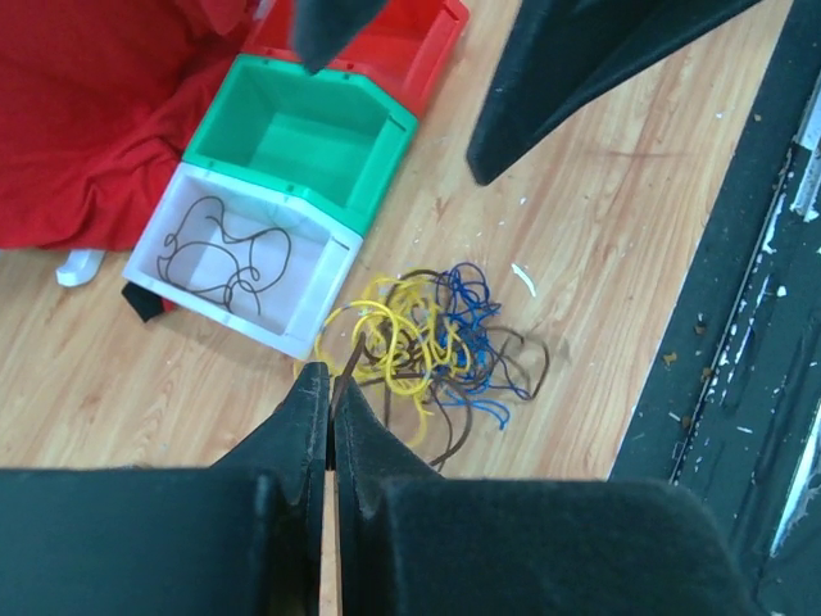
The white bin at (217, 270), when compared with the red bin at (398, 51) in the photo, sits on the left.
The translation of the green plastic bin at (303, 134) that puts it where the white bin at (217, 270) is, in camera coordinates, is 8.6 centimetres to the left, 14.2 centimetres down and 1.3 centimetres back.
The red bin at (398, 51) is the target; the vertical direction the white bin at (217, 270) needs to travel in the image is up.
